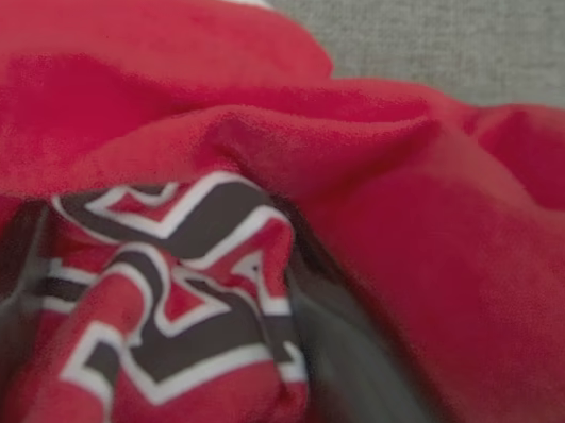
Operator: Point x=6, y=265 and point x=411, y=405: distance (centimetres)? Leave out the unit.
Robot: 5.9
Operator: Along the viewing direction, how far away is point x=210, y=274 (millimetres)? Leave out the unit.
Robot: 91
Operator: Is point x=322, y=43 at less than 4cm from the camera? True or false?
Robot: false
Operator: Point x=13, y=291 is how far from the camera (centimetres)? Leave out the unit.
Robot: 7.0
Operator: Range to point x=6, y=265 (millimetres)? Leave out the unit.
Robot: 73
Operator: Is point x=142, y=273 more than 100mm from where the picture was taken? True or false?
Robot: false
